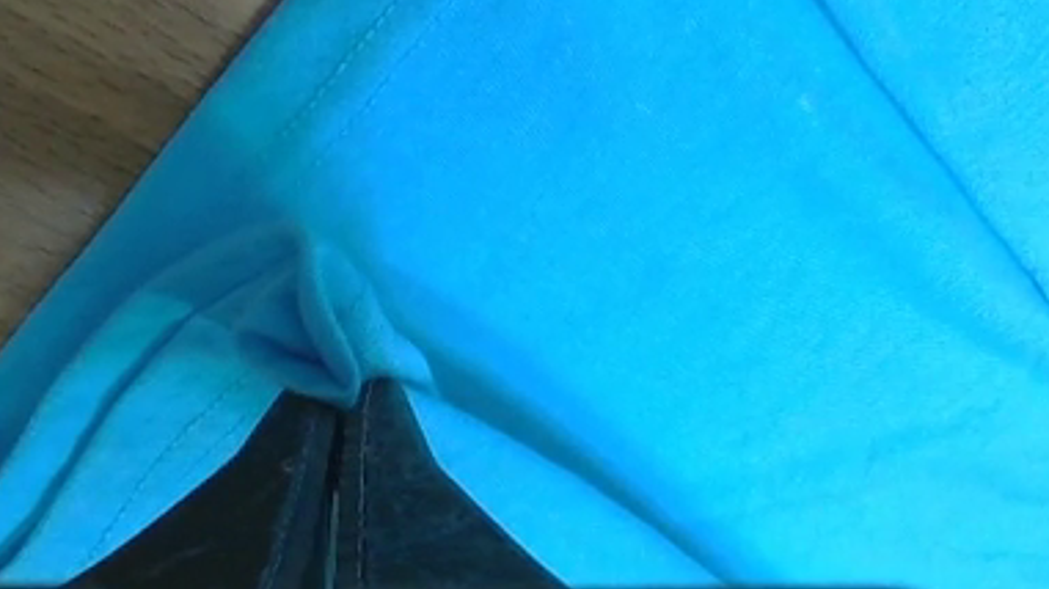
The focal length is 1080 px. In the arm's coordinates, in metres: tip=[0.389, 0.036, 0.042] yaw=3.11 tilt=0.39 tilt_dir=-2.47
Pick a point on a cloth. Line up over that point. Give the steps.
Cloth: at (758, 108)
Going straight down, the gripper lands at: (321, 327)
Offset right in the picture ≈ 0.075 m
Offset up in the picture ≈ 0.019 m
Picture right, in the arm's axes = (cos(yaw), sin(yaw)) = (cos(3.11), sin(3.11)) = (-1.000, 0.032)
Picture up, in the arm's axes = (-sin(yaw), cos(yaw)) = (-0.032, -1.000)
Move = offset right * picture right + offset up * picture up = 0.075 * (-1.000, 0.032) + 0.019 * (-0.032, -1.000) = (-0.076, -0.017) m
New position = tip + move = (0.389, 0.036) + (-0.076, -0.017) = (0.313, 0.019) m
Length of the move = sqrt((-0.076)^2 + (-0.017)^2) = 0.078 m
Lined up already (within 0.02 m)? 0.078 >= 0.02, so no
